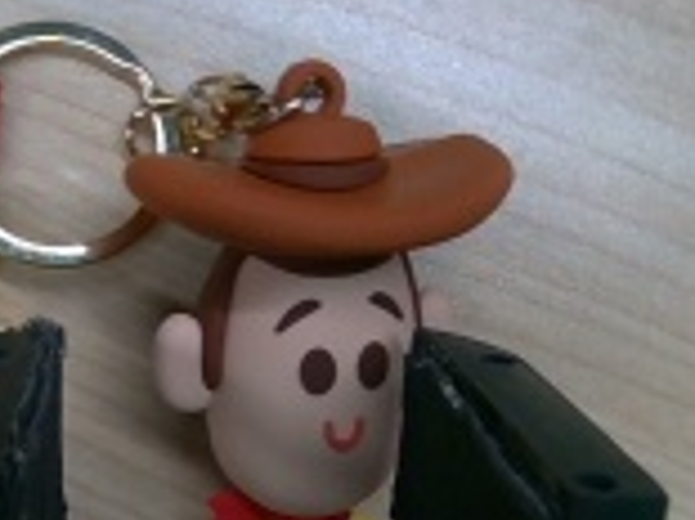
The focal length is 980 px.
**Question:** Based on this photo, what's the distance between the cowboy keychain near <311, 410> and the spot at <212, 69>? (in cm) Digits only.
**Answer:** 5.4

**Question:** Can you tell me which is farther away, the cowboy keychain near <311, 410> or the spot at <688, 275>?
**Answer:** spot at <688, 275>

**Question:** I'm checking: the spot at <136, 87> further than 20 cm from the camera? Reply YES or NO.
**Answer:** NO

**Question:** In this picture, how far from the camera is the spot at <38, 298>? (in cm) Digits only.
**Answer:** 11.7

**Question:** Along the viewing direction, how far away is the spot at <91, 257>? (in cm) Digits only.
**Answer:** 11.8

